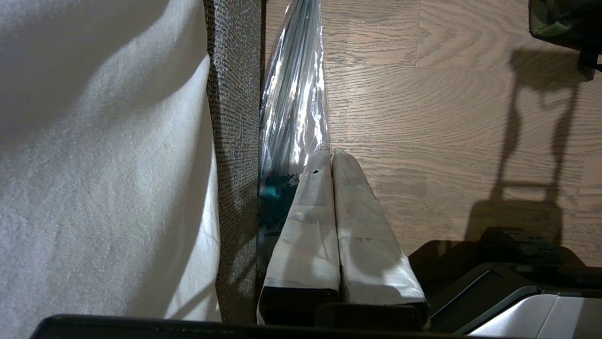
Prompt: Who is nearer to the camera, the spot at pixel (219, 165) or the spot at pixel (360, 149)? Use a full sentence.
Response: Looking at the spot at pixel (219, 165) and the spot at pixel (360, 149), what sits nearer the lens is the spot at pixel (219, 165).

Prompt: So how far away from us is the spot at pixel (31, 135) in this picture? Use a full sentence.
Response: Looking through the camera, the spot at pixel (31, 135) is about 83 mm away.

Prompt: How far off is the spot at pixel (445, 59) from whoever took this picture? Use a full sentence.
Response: The distance between the lens and the spot at pixel (445, 59) is 525 mm.

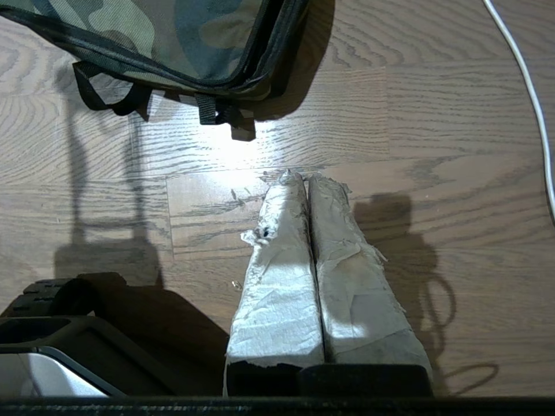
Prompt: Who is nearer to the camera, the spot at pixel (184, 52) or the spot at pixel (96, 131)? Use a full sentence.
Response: Looking at the spot at pixel (184, 52) and the spot at pixel (96, 131), what sits nearer the lens is the spot at pixel (184, 52).

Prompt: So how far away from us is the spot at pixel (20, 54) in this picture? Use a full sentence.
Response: Looking through the camera, the spot at pixel (20, 54) is about 538 mm away.

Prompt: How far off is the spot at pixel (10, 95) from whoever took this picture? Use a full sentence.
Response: The distance between the lens and the spot at pixel (10, 95) is 545 mm.

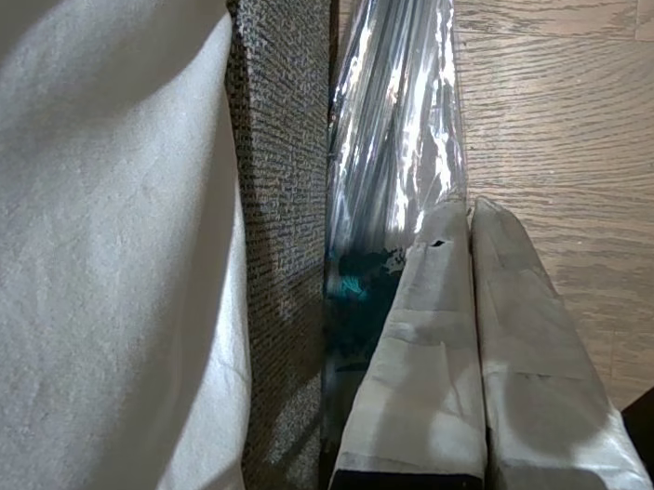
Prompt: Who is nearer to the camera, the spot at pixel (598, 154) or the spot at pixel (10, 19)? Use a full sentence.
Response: Looking at the spot at pixel (598, 154) and the spot at pixel (10, 19), what sits nearer the lens is the spot at pixel (10, 19).

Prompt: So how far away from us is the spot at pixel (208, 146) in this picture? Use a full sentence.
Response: Looking through the camera, the spot at pixel (208, 146) is about 200 mm away.

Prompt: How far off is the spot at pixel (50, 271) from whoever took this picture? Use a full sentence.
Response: The distance between the lens and the spot at pixel (50, 271) is 124 mm.

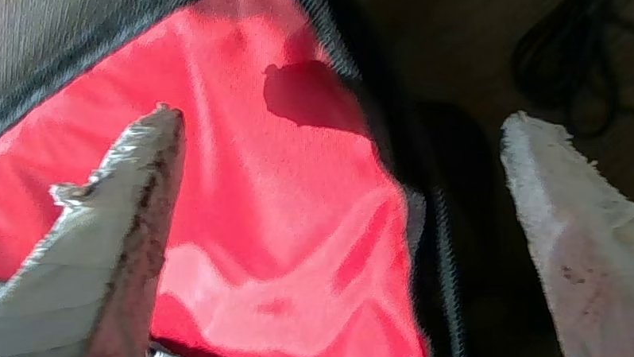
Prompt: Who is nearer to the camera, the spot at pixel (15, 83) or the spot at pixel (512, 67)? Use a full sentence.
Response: Looking at the spot at pixel (15, 83) and the spot at pixel (512, 67), what sits nearer the lens is the spot at pixel (15, 83).

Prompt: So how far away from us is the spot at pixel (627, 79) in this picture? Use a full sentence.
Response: Looking through the camera, the spot at pixel (627, 79) is about 217 mm away.

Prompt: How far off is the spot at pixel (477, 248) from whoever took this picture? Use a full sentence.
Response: The distance between the lens and the spot at pixel (477, 248) is 276 mm.

